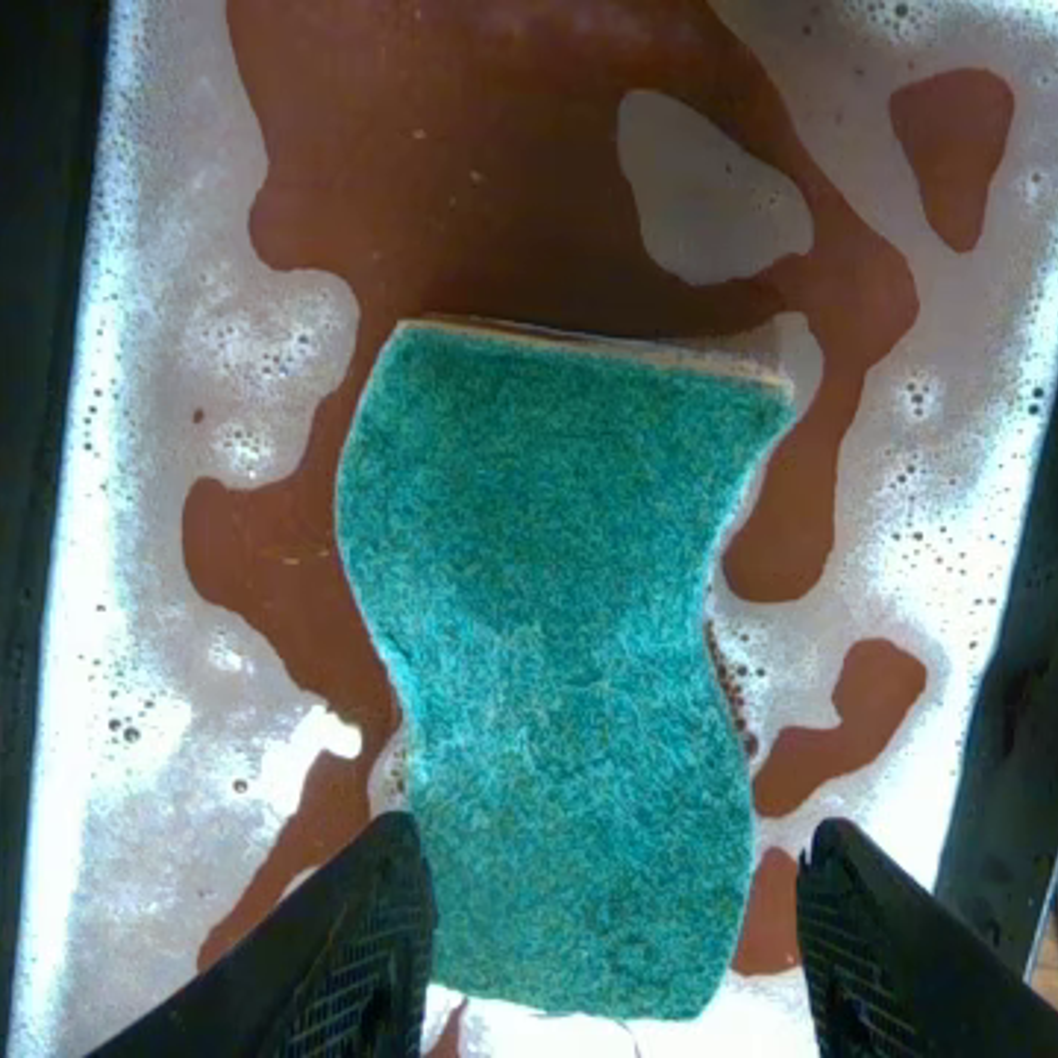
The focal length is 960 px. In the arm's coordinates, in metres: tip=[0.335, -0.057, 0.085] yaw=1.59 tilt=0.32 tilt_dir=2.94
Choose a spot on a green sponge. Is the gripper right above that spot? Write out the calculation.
Green sponge: at (548, 648)
Where the gripper would land: (583, 678)
Error right in the picture ≈ -0.006 m
Error up in the picture ≈ 0.005 m
Picture right, in the arm's axes = (cos(yaw), sin(yaw)) = (cos(1.59), sin(1.59)) = (-0.019, 1.000)
Picture up, in the arm's axes = (-sin(yaw), cos(yaw)) = (-1.000, -0.019)
Move = error right × picture right + error up × picture up = -0.006 × (-0.019, 1.000) + 0.005 × (-1.000, -0.019) = (-0.005, -0.006) m
Target = tip + move = (0.335, -0.057) + (-0.005, -0.006) = (0.330, -0.063) m
Length of the move = √((-0.005)² + (-0.006)²) = 0.008 m
Lined up (within 0.02 m)? 0.008 < 0.02, so yes
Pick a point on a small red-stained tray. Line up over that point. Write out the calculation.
Small red-stained tray: at (19, 442)
Where the gripper would land: (583, 678)
Error right in the picture ≈ -0.098 m
Error up in the picture ≈ 0.038 m
Picture right, in the arm's axes = (cos(yaw), sin(yaw)) = (cos(1.59), sin(1.59)) = (-0.019, 1.000)
Picture up, in the arm's axes = (-sin(yaw), cos(yaw)) = (-1.000, -0.019)
Move = error right × picture right + error up × picture up = -0.098 × (-0.019, 1.000) + 0.038 × (-1.000, -0.019) = (-0.036, -0.099) m
Target = tip + move = (0.335, -0.057) + (-0.036, -0.099) = (0.299, -0.156) m
Length of the move = √((-0.036)² + (-0.099)²) = 0.105 m
Lined up already (within 0.02 m)? 0.105 ≥ 0.02, so no
